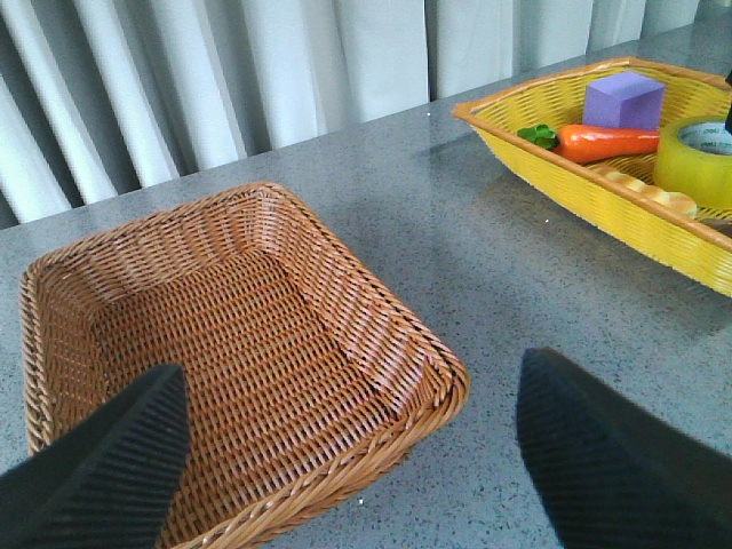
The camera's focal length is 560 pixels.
Q: The brown wicker basket at x=316, y=378, left or right of the fingertips, and how much?
A: 32mm to the left.
